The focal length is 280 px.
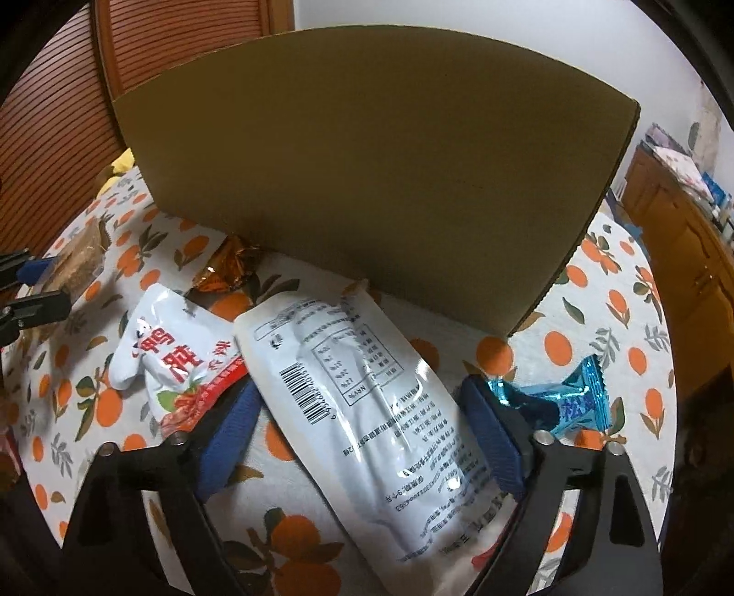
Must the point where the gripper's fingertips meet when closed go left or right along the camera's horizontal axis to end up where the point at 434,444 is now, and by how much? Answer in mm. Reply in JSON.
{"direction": "right", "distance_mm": 26}

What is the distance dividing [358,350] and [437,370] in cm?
4.1

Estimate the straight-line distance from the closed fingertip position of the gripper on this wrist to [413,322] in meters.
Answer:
0.039

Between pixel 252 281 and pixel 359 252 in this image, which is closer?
pixel 359 252

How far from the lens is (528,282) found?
0.318 ft

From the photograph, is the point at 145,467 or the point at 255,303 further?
the point at 255,303

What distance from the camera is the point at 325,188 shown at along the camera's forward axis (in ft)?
0.359

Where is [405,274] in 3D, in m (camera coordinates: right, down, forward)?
(0.022, -0.014, 0.131)

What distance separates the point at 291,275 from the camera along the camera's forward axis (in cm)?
15.7

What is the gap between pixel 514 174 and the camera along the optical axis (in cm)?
6.9

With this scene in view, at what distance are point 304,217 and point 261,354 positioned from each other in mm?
67

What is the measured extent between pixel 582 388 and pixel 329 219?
0.140 m

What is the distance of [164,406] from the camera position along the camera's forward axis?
0.102 metres

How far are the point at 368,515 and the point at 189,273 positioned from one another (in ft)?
0.560

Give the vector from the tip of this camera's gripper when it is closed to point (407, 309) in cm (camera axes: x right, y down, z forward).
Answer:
(2.3, -3.4, 1.4)

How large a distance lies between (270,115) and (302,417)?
11.7 centimetres

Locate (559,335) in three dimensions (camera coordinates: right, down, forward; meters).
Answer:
(0.114, 0.018, 0.130)

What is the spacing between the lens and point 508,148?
0.064 meters

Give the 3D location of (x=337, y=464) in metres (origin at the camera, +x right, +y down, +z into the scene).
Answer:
(-0.008, 0.058, 0.090)

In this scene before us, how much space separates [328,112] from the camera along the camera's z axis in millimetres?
79

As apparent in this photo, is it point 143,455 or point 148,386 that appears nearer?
point 143,455

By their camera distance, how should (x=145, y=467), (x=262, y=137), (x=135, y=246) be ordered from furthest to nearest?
1. (x=135, y=246)
2. (x=262, y=137)
3. (x=145, y=467)

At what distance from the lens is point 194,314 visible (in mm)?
133

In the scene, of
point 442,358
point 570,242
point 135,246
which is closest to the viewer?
point 570,242

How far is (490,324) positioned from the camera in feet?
0.419

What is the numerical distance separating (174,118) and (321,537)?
0.214 metres

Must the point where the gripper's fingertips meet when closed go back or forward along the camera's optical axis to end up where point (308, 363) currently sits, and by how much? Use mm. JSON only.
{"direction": "back", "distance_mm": 20}
